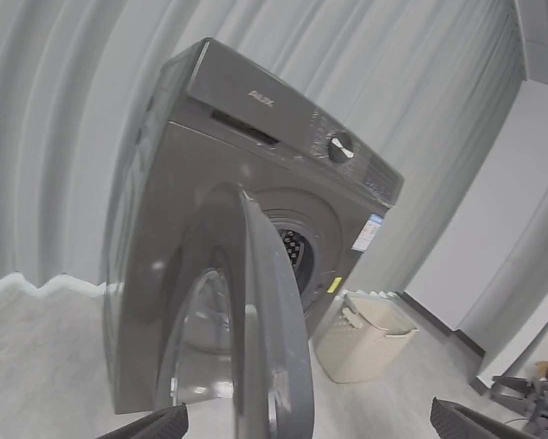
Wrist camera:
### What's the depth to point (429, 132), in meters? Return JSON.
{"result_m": 1.560}

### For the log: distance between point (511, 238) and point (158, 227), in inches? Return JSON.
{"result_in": 113.9}

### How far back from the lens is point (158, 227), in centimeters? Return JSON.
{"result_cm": 40.2}

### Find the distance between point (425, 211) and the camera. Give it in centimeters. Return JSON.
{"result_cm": 200.8}

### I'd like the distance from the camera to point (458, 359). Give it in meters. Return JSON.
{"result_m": 1.710}

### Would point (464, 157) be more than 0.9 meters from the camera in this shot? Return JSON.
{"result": true}

